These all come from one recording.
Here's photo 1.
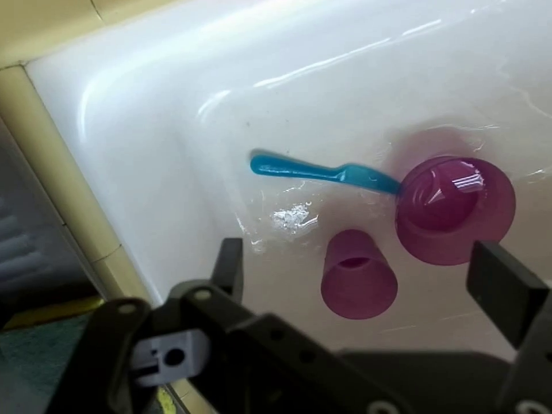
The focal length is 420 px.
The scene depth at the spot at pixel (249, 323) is ninety-five millimetres.
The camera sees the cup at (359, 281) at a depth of four hundred fifty-seven millimetres.
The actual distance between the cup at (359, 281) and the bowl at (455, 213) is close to one hundred thirty-three millimetres.
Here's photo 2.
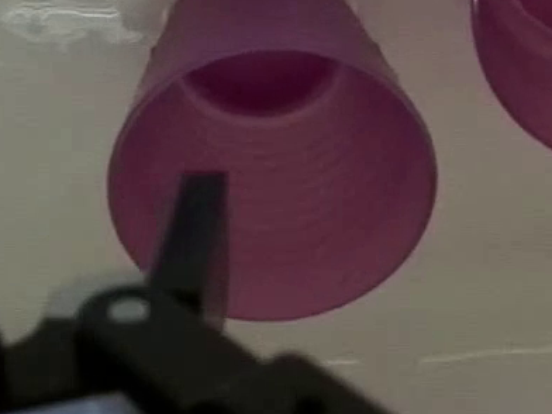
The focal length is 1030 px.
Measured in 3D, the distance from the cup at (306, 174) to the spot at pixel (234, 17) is sixty millimetres.
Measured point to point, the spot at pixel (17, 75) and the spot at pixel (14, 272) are seventy-six millimetres apart.
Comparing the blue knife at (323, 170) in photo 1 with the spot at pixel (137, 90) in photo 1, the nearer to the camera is the spot at pixel (137, 90) in photo 1.
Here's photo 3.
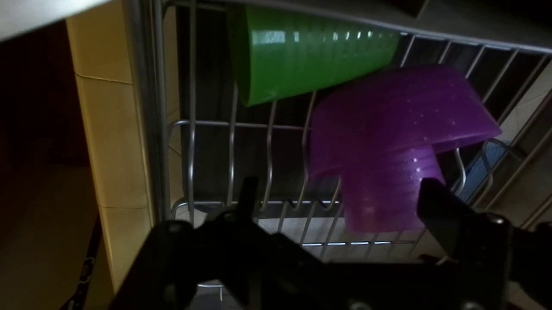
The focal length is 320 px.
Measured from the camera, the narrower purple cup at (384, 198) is two hundred three millimetres away.
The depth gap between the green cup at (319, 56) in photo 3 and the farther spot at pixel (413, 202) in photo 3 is forty-six millimetres.
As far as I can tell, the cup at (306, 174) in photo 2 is two hundred ninety-nine millimetres from the camera.
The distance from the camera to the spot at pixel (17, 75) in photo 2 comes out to three hundred fourteen millimetres.
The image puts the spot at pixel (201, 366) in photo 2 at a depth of one hundred five millimetres.
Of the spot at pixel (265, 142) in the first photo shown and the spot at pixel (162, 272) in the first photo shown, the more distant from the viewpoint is the spot at pixel (265, 142) in the first photo shown.
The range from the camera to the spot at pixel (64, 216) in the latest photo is nine hundred seventy millimetres.
